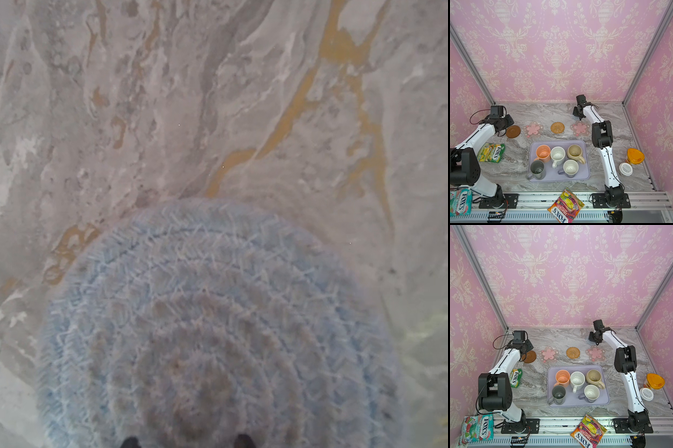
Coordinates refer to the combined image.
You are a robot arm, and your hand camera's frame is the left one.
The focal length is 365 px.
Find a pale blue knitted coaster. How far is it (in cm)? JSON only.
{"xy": [219, 359], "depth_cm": 10.6}
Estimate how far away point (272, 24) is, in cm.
10.5
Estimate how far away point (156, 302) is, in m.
0.111
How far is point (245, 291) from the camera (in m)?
0.105
